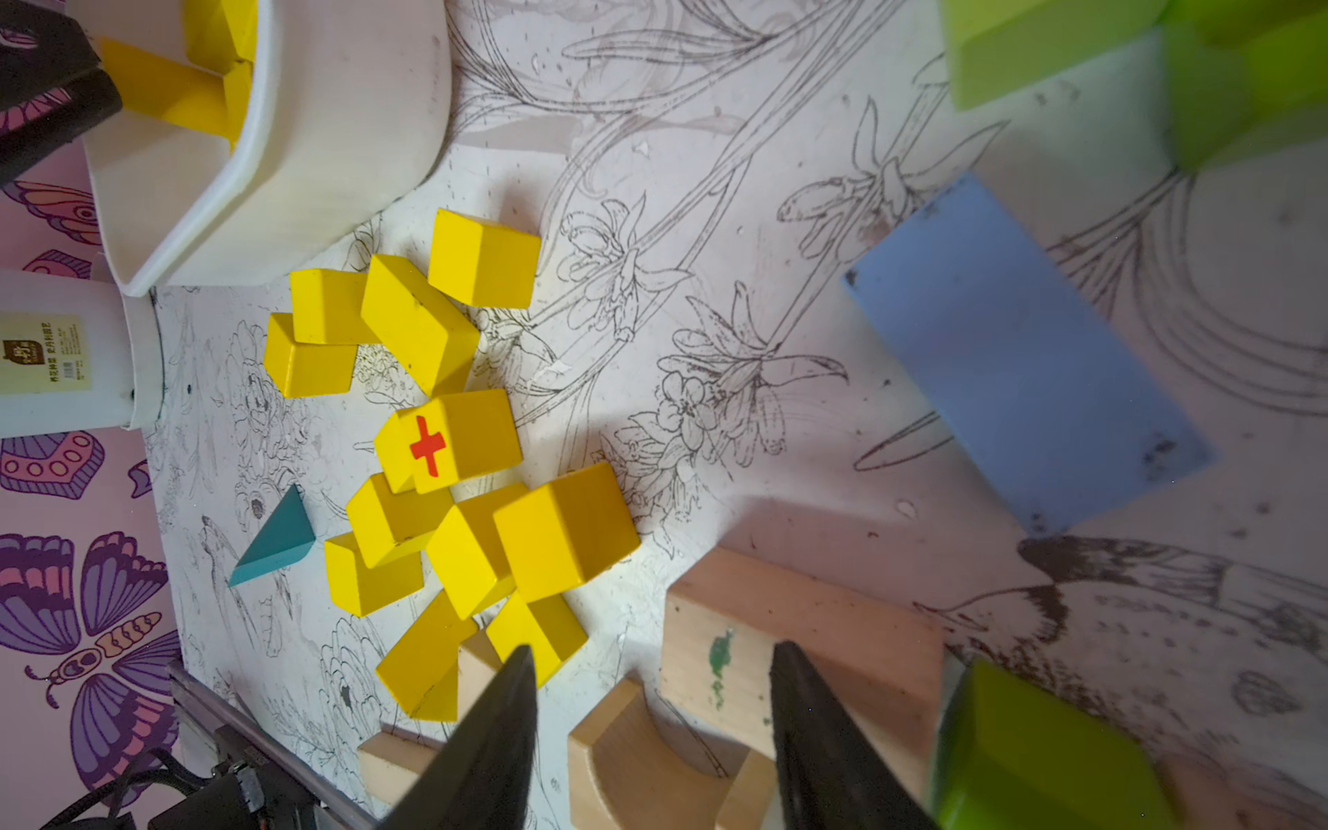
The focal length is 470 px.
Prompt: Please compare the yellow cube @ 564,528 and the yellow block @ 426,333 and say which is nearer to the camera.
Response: I'd say the yellow cube.

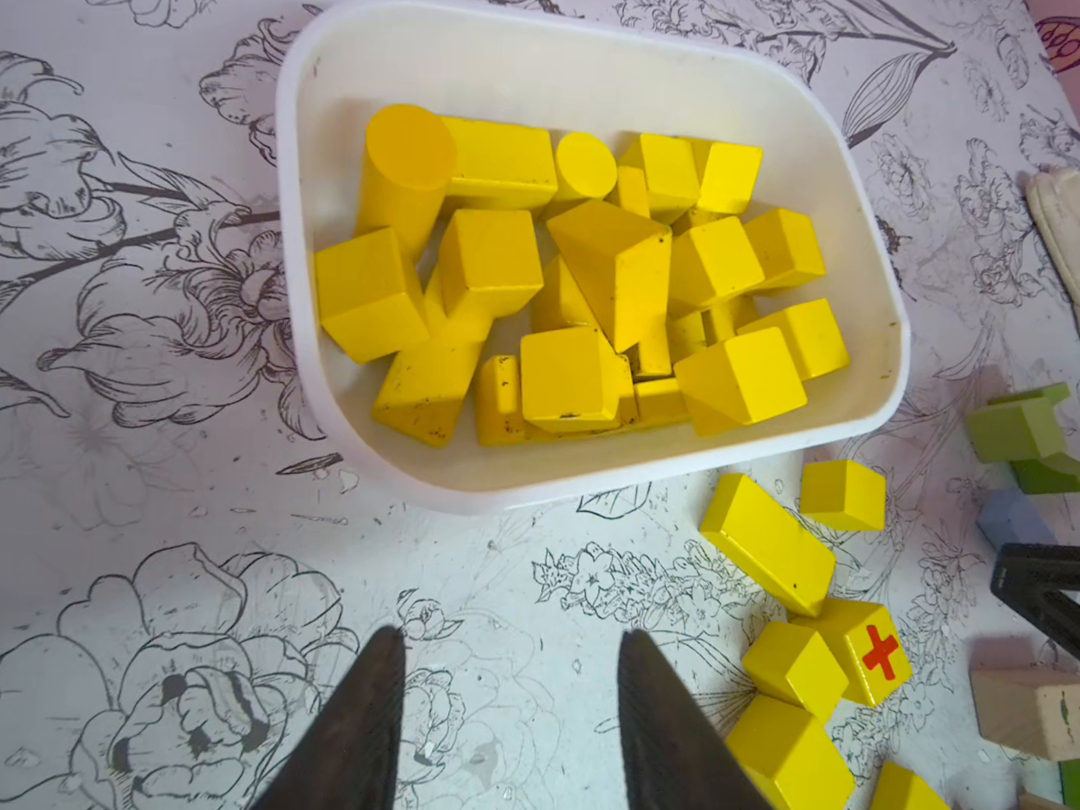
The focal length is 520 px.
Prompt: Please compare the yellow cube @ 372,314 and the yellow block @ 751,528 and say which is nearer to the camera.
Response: I'd say the yellow cube.

